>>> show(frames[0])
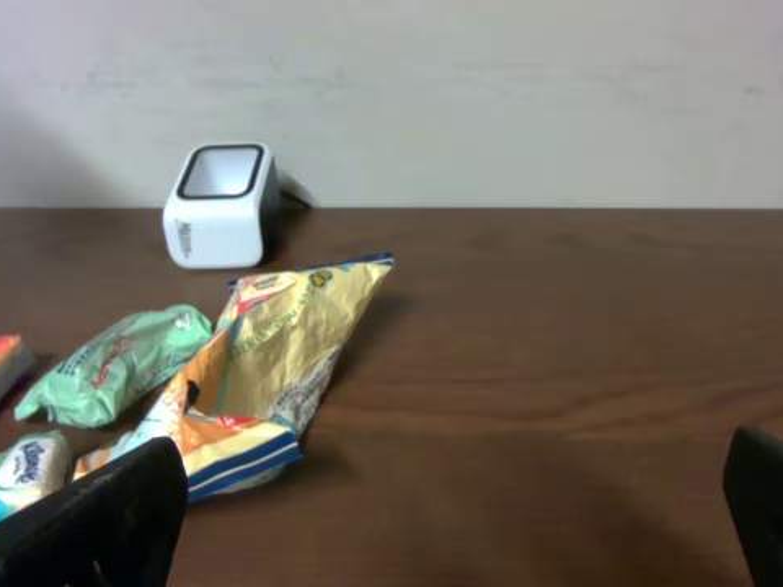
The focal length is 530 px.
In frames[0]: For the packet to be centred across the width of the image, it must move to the right.
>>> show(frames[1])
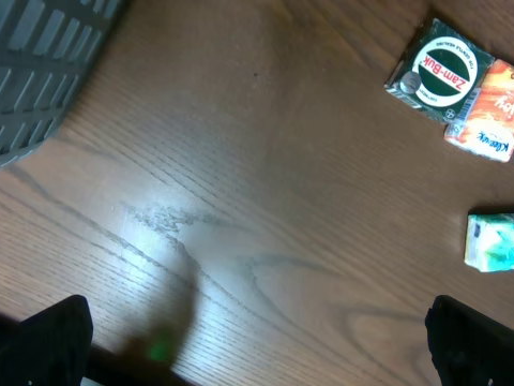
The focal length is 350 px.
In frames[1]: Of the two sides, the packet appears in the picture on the right.
